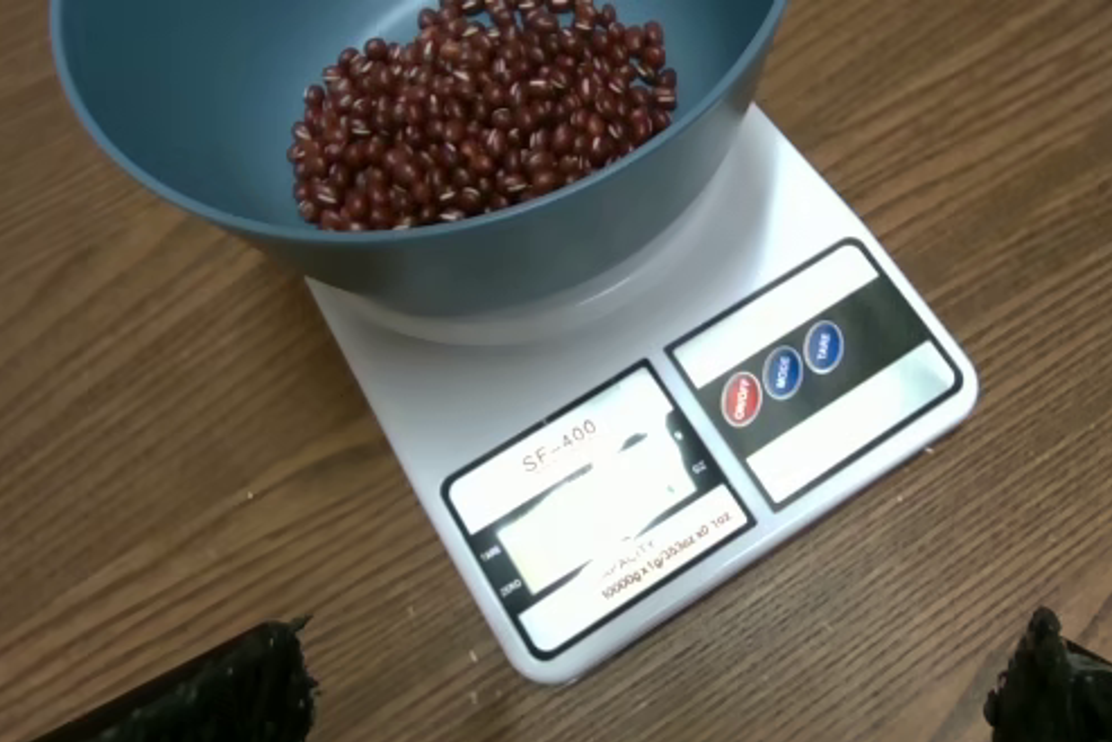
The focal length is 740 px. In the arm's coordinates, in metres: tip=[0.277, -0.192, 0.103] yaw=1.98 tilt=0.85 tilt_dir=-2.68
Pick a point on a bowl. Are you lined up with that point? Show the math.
Bowl: at (186, 75)
Where the gripper would land if lowered vertically: (687, 692)
Error right in the picture ≈ -0.128 m
Error up in the picture ≈ 0.146 m
Picture right, in the arm's axes = (cos(yaw), sin(yaw)) = (cos(1.98), sin(1.98)) = (-0.398, 0.917)
Picture up, in the arm's axes = (-sin(yaw), cos(yaw)) = (-0.917, -0.398)
Move = error right · picture right + error up · picture up = -0.128 · (-0.398, 0.917) + 0.146 · (-0.917, -0.398) = (-0.083, -0.175) m
Goal = tip + move = (0.277, -0.192) + (-0.083, -0.175) = (0.194, -0.367) m
Distance to move = √((-0.083)² + (-0.175)²) = 0.194 m
Lined up (within 0.02 m)? 0.194 ≥ 0.02, so no
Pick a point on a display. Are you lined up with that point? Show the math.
Display: at (598, 504)
Where the gripper would land if lowered vertically: (687, 692)
Error right in the picture ≈ -0.023 m
Error up in the picture ≈ 0.047 m
Picture right, in the arm's axes = (cos(yaw), sin(yaw)) = (cos(1.98), sin(1.98)) = (-0.398, 0.917)
Picture up, in the arm's axes = (-sin(yaw), cos(yaw)) = (-0.917, -0.398)
Move = error right · picture right + error up · picture up = -0.023 · (-0.398, 0.917) + 0.047 · (-0.917, -0.398) = (-0.034, -0.040) m
Goal = tip + move = (0.277, -0.192) + (-0.034, -0.040) = (0.243, -0.232) m
Distance to move = √((-0.034)² + (-0.040)²) = 0.052 m
Lined up (within 0.02 m)? 0.052 ≥ 0.02, so no
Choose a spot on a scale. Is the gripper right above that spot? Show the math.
Scale: at (632, 425)
Where the gripper would land if lowered vertically: (687, 692)
Error right in the picture ≈ -0.015 m
Error up in the picture ≈ 0.069 m
Picture right, in the arm's axes = (cos(yaw), sin(yaw)) = (cos(1.98), sin(1.98)) = (-0.398, 0.917)
Picture up, in the arm's axes = (-sin(yaw), cos(yaw)) = (-0.917, -0.398)
Move = error right · picture right + error up · picture up = -0.015 · (-0.398, 0.917) + 0.069 · (-0.917, -0.398) = (-0.057, -0.041) m
Goal = tip + move = (0.277, -0.192) + (-0.057, -0.041) = (0.220, -0.233) m
Distance to move = √((-0.057)² + (-0.041)²) = 0.070 m
Lined up (within 0.02 m)? 0.070 ≥ 0.02, so no
